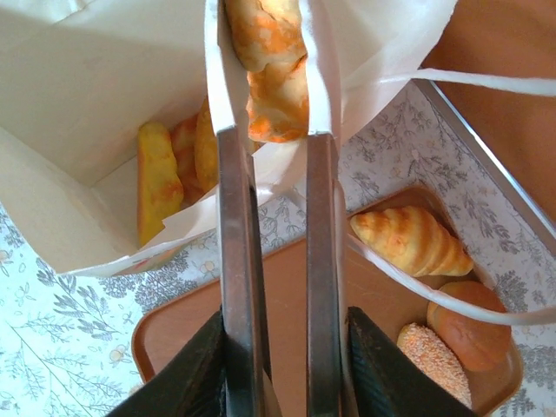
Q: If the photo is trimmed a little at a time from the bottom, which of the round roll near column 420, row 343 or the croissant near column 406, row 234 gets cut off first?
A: The round roll.
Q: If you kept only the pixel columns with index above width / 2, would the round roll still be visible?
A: Yes.
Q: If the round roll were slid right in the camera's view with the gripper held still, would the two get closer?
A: No.
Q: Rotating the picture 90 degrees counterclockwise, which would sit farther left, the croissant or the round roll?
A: The croissant.
